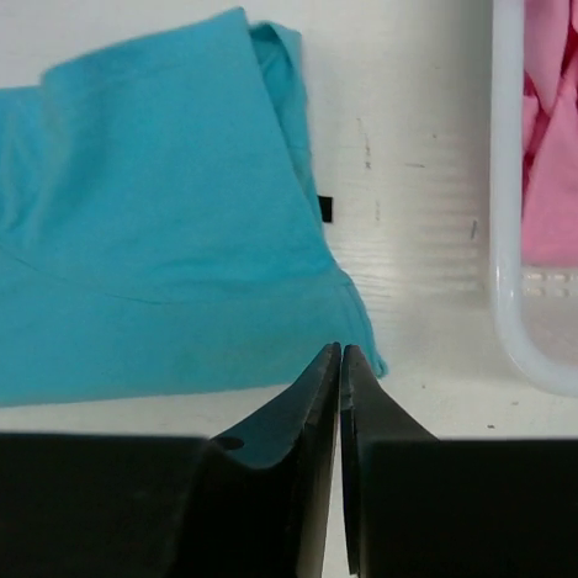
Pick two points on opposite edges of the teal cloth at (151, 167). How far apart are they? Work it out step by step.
Physical span ≈ 20.0 cm
Edges: (138, 38), (176, 392)
Apparent span = √((176 − 138)² + (392 − 38)²) = 356 px
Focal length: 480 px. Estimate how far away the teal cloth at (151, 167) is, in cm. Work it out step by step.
Depth = focal length × physical span ÷ apparent span = 480 × 20.0 ÷ 356 = 27.0 cm
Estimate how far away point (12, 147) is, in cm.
27.1
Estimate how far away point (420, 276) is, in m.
0.306
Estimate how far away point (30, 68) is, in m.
0.281
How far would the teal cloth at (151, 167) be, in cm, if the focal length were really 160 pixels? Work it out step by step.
Depth = focal length × physical span ÷ apparent span = 160 × 20.0 ÷ 356 = 9.0 cm
